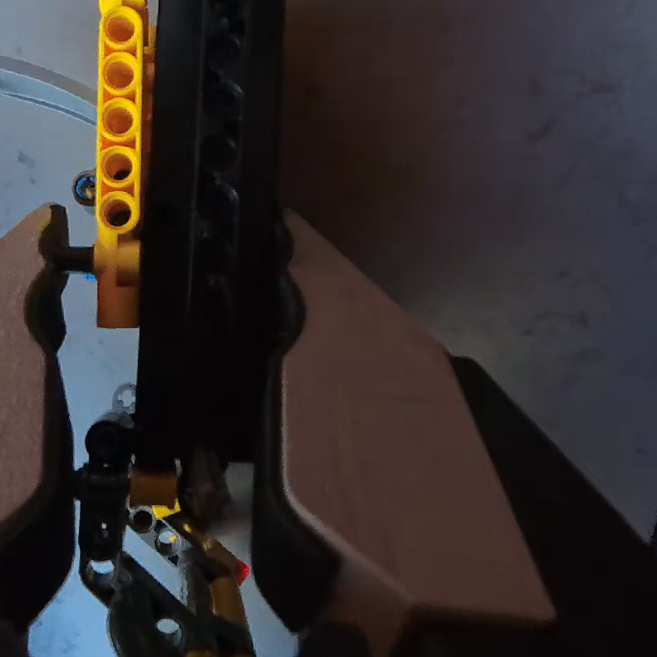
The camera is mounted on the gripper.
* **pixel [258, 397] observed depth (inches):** 4.6
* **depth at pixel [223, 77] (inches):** 4.2
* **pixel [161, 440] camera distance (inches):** 4.4
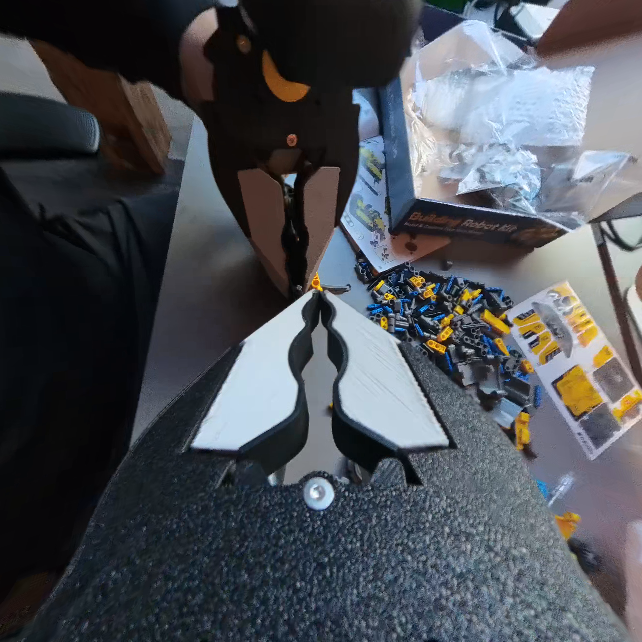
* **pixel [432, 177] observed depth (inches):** 14.2
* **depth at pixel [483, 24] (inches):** 12.5
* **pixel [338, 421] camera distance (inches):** 2.9
